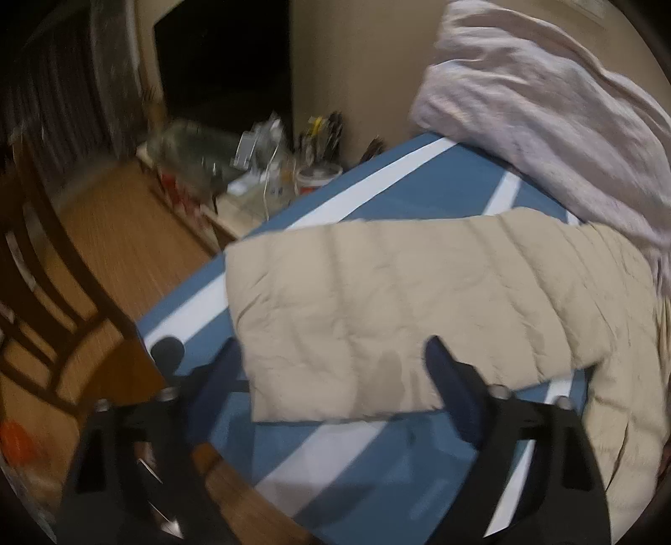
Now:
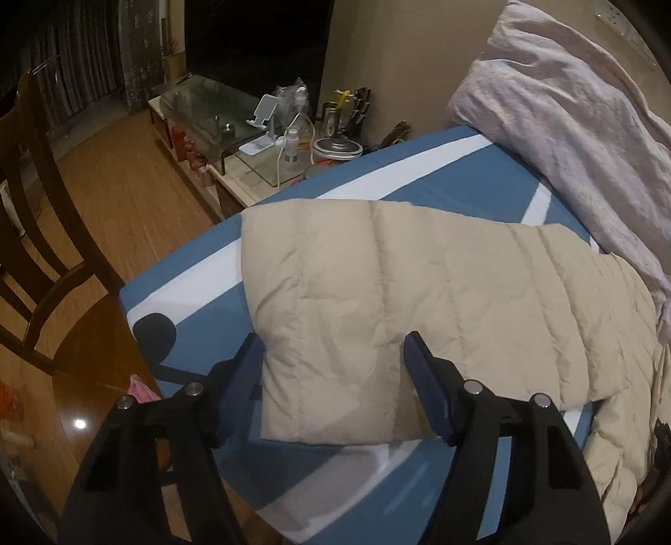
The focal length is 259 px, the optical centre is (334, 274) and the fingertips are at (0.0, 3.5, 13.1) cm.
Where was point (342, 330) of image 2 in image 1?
[306, 329]
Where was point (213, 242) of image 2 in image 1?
[206, 276]
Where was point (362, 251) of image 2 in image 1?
[319, 266]
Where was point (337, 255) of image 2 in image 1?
[299, 273]
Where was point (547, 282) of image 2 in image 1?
[508, 264]
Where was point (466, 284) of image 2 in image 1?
[418, 279]
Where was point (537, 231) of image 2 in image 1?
[497, 219]
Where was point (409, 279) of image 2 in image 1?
[361, 283]
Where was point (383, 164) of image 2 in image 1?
[344, 187]
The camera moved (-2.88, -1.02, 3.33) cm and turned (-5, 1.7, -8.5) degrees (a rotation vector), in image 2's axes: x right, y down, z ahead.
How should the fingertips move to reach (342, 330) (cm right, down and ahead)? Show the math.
In image 1: (306, 329)
Lens distortion: small
Corrected for the turn = (306, 329) rotated by (5, -1.7, 8.5) degrees = (293, 301)
Shift in x = 293 - 342 = -49 px
Pixels from centre = 293 - 334 = -41 px
Depth = (focal length * move right - pixels from centre * move ahead) / shift = (259 * (-2.88) - (-41) * 3.33) / (-49) = (-745.92 - (-136.53)) / (-49) = -609.39 / (-49) = 12.4 cm
Right of the camera = (x - centre x) * depth / focal length = (342 - 334) * 12.4 / 259 = 0.4 cm
Down from the camera = (y - centre y) * depth / focal length = (330 - 274) * 12.4 / 259 = 2.7 cm
From the fingertips = (right, down, depth) - fingertips = (0.4, 2.7, 12.4) - (0.0, 3.5, 13.1) = (0.4, -0.8, -0.7) cm
Would the fingertips close on that exact spot? yes
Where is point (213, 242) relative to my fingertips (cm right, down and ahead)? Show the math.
In image 1: (206, 276)
Lens distortion: too large to triangulate
Depth by eye: about 16.0 cm
Right of the camera: about -8.1 cm
Down from the camera: about -2.2 cm
From the fingertips = (right, down, depth) - fingertips = (-8.1, -2.2, 16.0) - (0.0, 3.5, 13.1) = (-8.1, -5.7, 2.9) cm
Would the fingertips close on that exact spot? no
